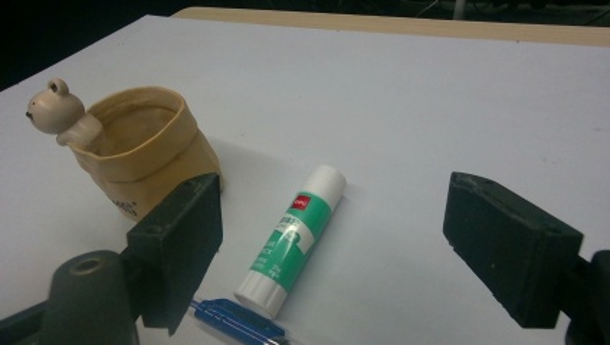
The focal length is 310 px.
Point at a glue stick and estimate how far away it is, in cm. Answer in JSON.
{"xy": [261, 293], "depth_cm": 15.3}
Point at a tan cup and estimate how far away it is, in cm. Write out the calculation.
Pixel: (153, 153)
Edges: (94, 178), (194, 121)
Size in pixels = sqrt((194 - 94)^2 + (178 - 121)^2) = 115 px
Physical size: about 6.5 cm
Distance = focal length * physical size / size in pixels = 310 * 6.5 / 115 = 17.5 cm
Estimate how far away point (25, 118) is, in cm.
37.2
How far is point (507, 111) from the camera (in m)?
0.247
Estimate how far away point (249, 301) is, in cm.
15.4
